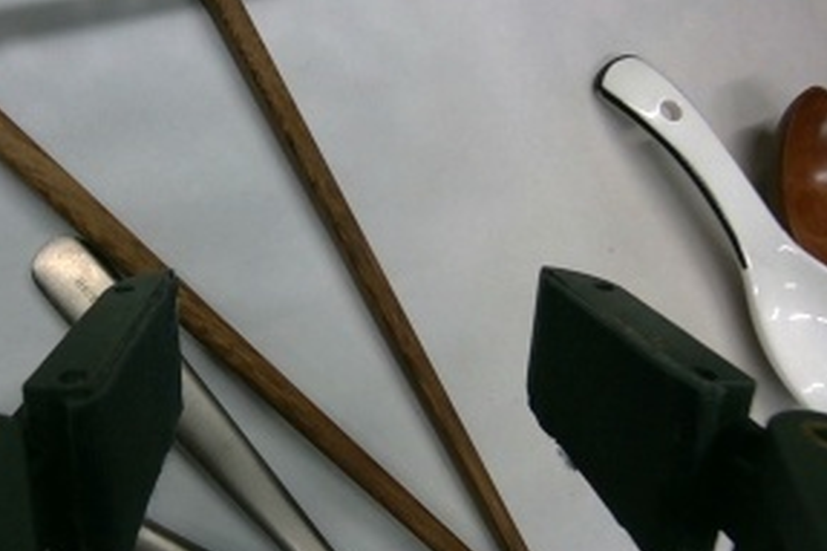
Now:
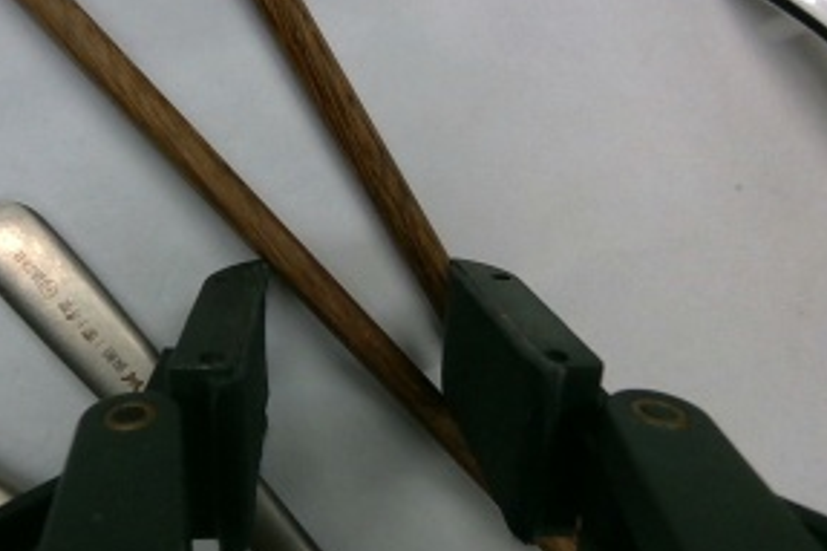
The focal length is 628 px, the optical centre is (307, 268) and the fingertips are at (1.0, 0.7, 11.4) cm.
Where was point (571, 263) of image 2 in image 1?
[497, 303]
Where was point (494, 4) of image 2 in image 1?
[443, 102]
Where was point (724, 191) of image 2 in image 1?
[601, 253]
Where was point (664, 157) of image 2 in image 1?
[560, 225]
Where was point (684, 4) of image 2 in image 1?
[572, 113]
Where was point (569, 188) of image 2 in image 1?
[495, 245]
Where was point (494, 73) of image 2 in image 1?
[443, 155]
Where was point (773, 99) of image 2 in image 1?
[632, 187]
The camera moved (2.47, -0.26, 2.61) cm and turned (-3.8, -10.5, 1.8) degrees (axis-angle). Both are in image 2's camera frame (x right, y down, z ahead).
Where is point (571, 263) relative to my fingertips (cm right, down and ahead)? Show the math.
Match in image 1: (497, 303)
Lens distortion: small
Corrected for the turn = (497, 303) rotated by (3.8, 10.5, -1.8) degrees = (632, 254)
Disparity in x = 632 − 571 = 61 px
Pixels from centre = 632 − 307 = 325 px
Depth = (focal length × move right − pixels from centre × move ahead) / disparity = (628 × 2.47 − 325 × 2.61) / 61 = (1551.16 − 848.25) / 61 = 702.91 / 61 = 11.5 cm
Right of the camera = (x − centre x) × depth / focal length = (571 − 307) × 11.5 / 628 = 4.8 cm
Down from the camera = (y − centre y) × depth / focal length = (263 − 268) × 11.5 / 628 = -0.1 cm
Offset = (right, down, depth) − fingertips = (4.8, -0.1, 11.5) − (1.0, 0.7, 11.4) = (3.8, -0.8, 0.1) cm
Would the fingertips close on that exact spot? maybe
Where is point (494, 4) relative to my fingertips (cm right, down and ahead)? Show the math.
Match in image 1: (443, 102)
Lens distortion: small
Corrected for the turn = (443, 102) rotated by (3.8, 10.5, -1.8) degrees = (568, 39)
Disparity in x = 568 − 494 = 74 px
Pixels from centre = 568 − 307 = 261 px
Depth = (focal length × move right − pixels from centre × move ahead) / disparity = (628 × 2.47 − 261 × 2.61) / 74 = (1551.16 − 681.21) / 74 = 869.95 / 74 = 11.8 cm
Right of the camera = (x − centre x) × depth / focal length = (494 − 307) × 11.8 / 628 = 3.5 cm
Down from the camera = (y − centre y) × depth / focal length = (4 − 268) × 11.8 / 628 = -5.0 cm
Offset = (right, down, depth) − fingertips = (3.5, -5.0, 11.8) − (1.0, 0.7, 11.4) = (2.5, -5.7, 0.4) cm
Would the fingertips close on that exact spot? no
